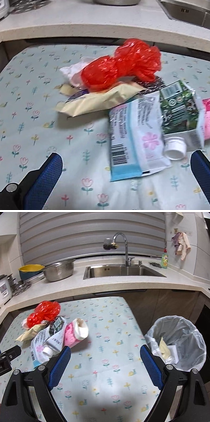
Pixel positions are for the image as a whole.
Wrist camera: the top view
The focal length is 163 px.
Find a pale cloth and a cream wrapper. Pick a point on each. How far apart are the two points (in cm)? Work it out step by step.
Pale cloth: at (77, 198), depth ≈ 18.6 cm
Cream wrapper: at (98, 100), depth ≈ 22.7 cm
Difference across the image ≈ 13.4 cm
Depth difference = 22.7 - 18.6 = 4.1 cm
Straight-line distance = sqrt(difference across the image^2 + depth difference^2) = sqrt(13.4^2 + 4.1^2) = 14.0 cm
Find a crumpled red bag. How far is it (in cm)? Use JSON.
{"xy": [127, 66], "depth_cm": 26.5}
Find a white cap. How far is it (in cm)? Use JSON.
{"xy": [175, 148], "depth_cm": 18.7}
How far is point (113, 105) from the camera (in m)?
0.246
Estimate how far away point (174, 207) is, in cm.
18.5
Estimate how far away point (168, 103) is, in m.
0.260
